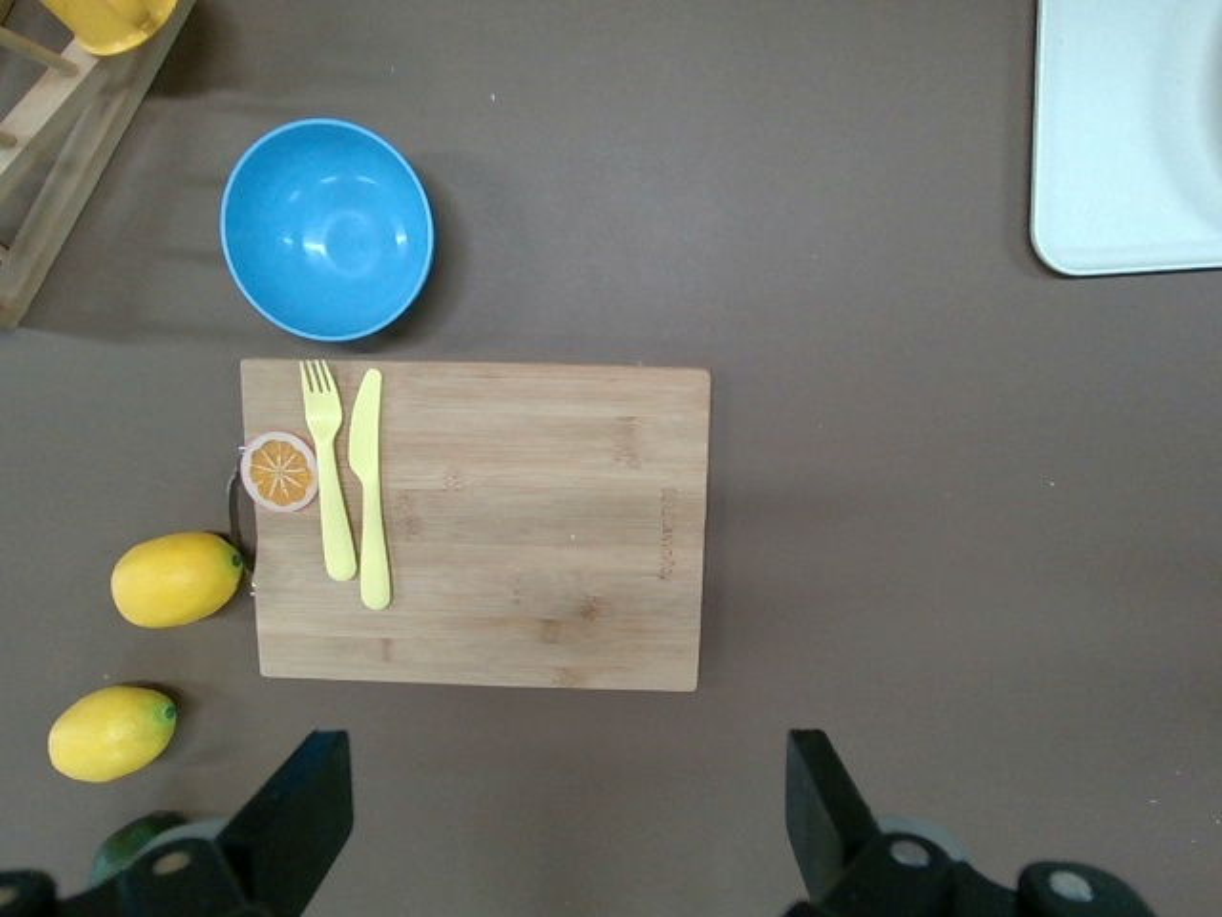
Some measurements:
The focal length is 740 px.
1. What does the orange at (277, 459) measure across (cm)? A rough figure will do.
~5 cm.
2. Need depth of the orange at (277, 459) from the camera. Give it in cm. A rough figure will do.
~52 cm.
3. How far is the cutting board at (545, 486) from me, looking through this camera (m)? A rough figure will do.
~0.52 m.
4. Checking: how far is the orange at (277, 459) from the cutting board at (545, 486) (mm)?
~191 mm.
